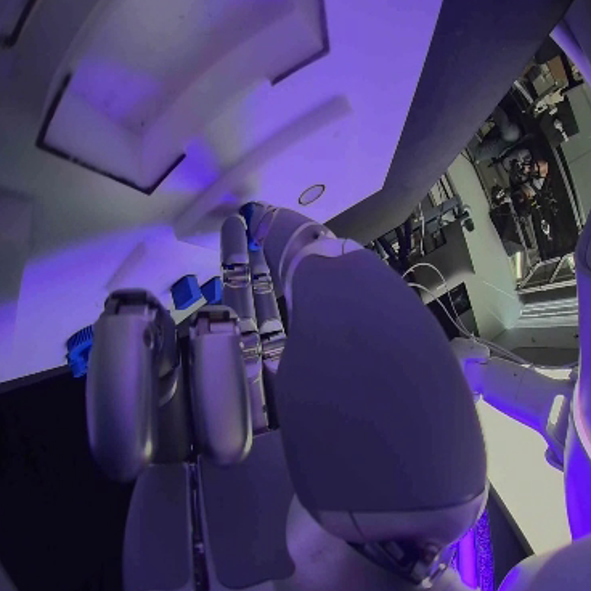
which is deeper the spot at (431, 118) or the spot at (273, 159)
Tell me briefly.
That would be the spot at (431, 118).
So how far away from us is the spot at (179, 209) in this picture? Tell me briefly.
The depth is 10.4 cm.
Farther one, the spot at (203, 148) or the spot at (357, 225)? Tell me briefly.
That would be the spot at (357, 225).
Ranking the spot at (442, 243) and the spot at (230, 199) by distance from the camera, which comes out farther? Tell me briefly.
The spot at (442, 243) sits farther back.
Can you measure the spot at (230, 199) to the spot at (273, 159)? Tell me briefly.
3.1 cm or so.
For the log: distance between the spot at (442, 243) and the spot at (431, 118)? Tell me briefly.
approx 140.8 cm
